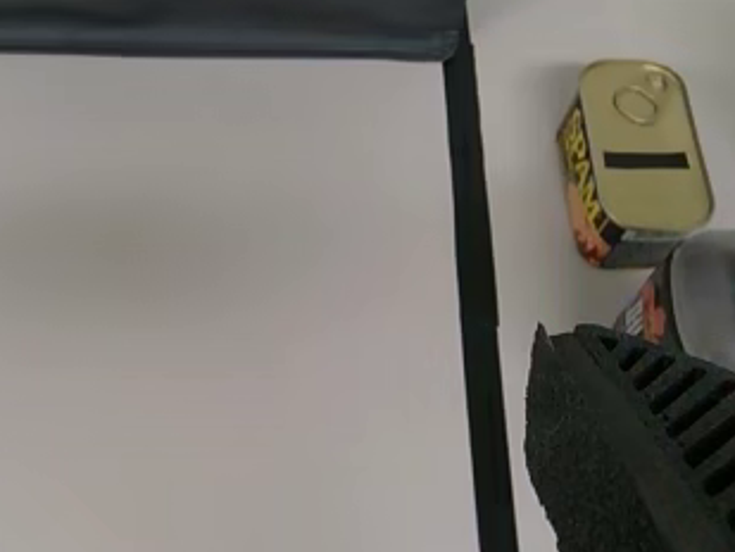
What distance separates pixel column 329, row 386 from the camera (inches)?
Around 18.2 inches.
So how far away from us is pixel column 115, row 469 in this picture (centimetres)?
Around 43.2 centimetres.
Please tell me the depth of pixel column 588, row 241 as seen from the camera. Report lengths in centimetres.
It's 49.9 centimetres away.
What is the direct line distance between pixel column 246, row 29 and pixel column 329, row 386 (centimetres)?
Best guess: 21.7 centimetres.
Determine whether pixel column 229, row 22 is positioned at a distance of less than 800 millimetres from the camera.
Yes
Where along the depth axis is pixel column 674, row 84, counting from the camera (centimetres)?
Maybe 51.2 centimetres.
